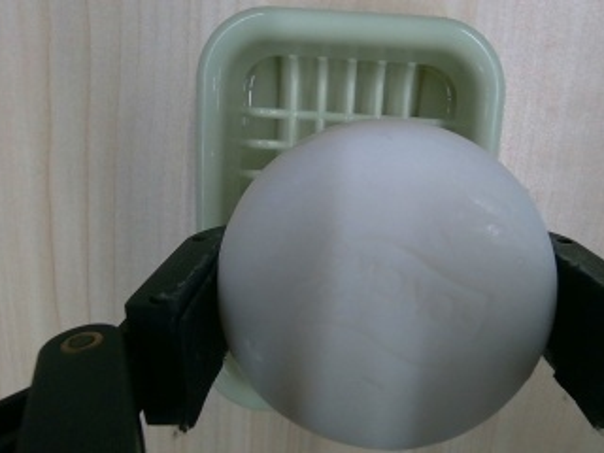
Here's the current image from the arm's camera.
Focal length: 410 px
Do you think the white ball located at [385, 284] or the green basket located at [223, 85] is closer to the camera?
white ball
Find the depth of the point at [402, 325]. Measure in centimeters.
7
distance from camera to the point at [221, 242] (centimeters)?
9
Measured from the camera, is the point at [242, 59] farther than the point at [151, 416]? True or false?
True
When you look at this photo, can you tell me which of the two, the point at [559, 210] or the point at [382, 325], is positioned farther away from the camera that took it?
point at [559, 210]
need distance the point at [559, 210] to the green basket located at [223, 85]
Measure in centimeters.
12
